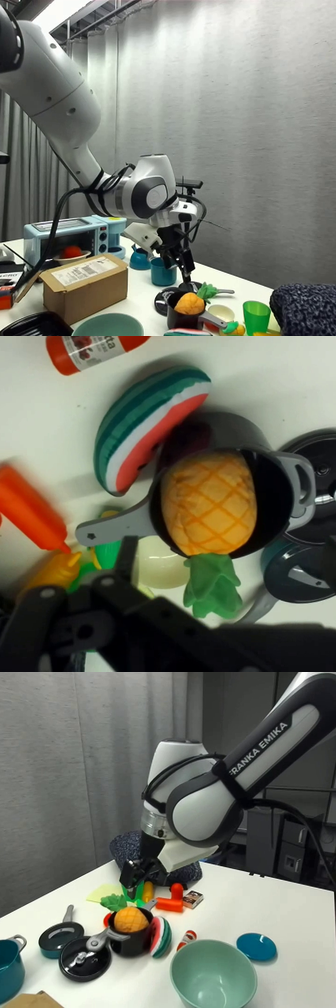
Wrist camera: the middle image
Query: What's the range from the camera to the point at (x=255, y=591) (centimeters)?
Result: Approximately 45.8 cm
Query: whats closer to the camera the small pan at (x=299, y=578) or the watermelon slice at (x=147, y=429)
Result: The watermelon slice
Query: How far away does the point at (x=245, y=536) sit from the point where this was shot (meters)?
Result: Approximately 0.278 m
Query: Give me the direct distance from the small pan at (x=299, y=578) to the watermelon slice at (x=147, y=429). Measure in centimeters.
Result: Approximately 26.3 cm
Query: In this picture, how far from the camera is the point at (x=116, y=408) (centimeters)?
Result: Approximately 27.4 cm
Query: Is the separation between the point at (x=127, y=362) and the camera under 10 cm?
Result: No
